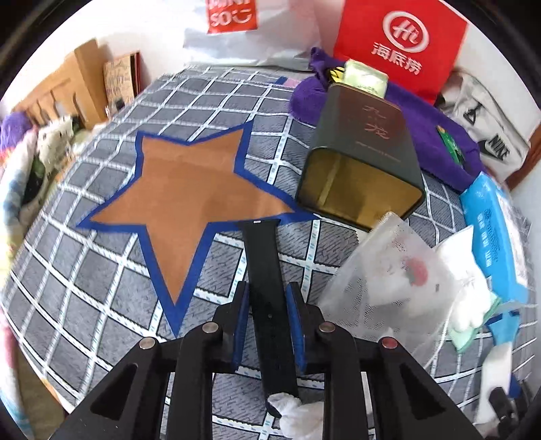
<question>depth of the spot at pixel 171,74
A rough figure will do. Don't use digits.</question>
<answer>Twenty-four centimetres</answer>
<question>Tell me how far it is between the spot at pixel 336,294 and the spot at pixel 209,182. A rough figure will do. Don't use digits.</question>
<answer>Twelve centimetres</answer>
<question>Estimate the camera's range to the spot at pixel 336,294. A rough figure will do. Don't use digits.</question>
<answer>Twelve centimetres</answer>
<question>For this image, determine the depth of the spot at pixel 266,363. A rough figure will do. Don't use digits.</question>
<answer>Ten centimetres</answer>
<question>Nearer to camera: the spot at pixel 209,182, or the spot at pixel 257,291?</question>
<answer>The spot at pixel 257,291</answer>
